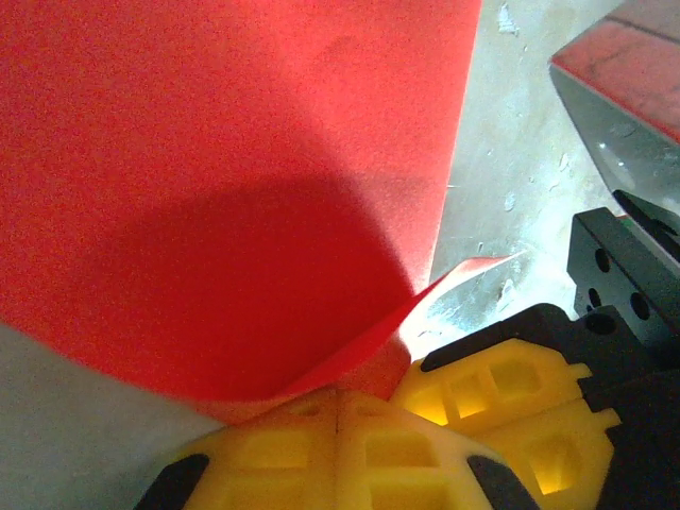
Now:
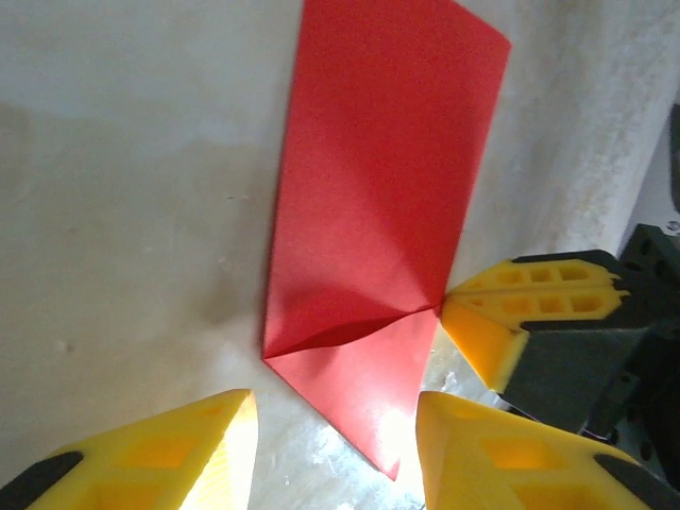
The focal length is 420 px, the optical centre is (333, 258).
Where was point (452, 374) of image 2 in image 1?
[510, 282]
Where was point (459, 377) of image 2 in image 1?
[520, 288]
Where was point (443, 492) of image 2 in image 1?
on the gripper
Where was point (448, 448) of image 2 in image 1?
on the gripper
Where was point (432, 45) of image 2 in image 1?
out of view
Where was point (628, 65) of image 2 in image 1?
out of view
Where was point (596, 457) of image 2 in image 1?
on the gripper
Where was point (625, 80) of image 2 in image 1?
out of view
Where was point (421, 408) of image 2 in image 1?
on the gripper
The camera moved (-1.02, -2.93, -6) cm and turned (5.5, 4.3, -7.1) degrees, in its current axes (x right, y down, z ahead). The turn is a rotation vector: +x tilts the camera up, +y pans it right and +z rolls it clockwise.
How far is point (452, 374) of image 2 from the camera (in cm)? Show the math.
Same point in image 1: (510, 282)
Lens distortion: small
With the camera's turn undone = (510, 282) rotated by (-5.5, -4.3, 7.1) degrees = (469, 341)
Disparity in y = 341 − 374 = -33 px
Pixels from centre = 341 − 258 = 83 px
Depth = (focal length × move down − pixels from centre × move ahead) ÷ disparity = (420 × (-2.93) − 83 × (-6)) ÷ (-33) = (-1230.6 − (-498)) ÷ (-33) = -732.6 ÷ (-33) = 22.2 cm
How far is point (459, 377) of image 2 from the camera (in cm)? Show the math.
Same point in image 1: (520, 288)
Lens distortion: small
With the camera's turn undone = (520, 288) rotated by (-5.5, -4.3, 7.1) degrees = (478, 348)
Disparity in y = 348 − 377 = -29 px
Pixels from centre = 348 − 258 = 90 px
Depth = (focal length × move down − pixels from centre × move ahead) ÷ disparity = (420 × (-2.93) − 90 × (-6)) ÷ (-29) = (-1230.6 − (-540)) ÷ (-29) = -690.6 ÷ (-29) = 23.8 cm
